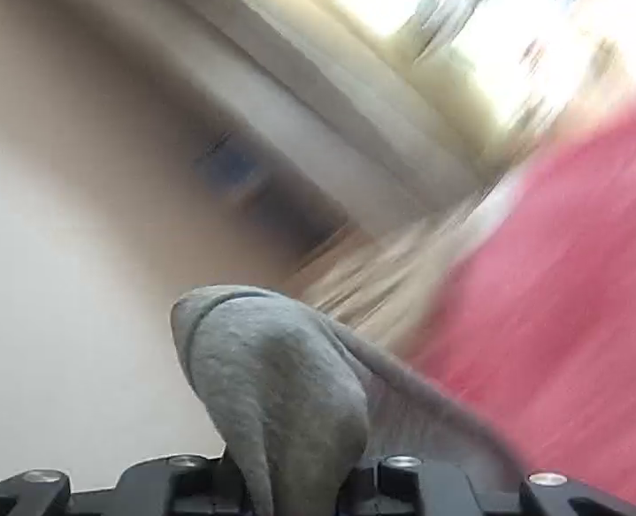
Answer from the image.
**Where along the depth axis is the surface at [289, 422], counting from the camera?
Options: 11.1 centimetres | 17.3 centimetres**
11.1 centimetres

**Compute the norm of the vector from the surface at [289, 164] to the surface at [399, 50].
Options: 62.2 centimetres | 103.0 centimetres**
62.2 centimetres

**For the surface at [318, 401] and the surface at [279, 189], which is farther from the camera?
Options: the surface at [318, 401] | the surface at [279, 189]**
the surface at [279, 189]

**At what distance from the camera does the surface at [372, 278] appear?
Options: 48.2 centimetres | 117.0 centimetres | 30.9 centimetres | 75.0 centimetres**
75.0 centimetres

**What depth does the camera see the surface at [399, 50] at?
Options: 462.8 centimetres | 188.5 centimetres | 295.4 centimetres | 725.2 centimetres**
188.5 centimetres

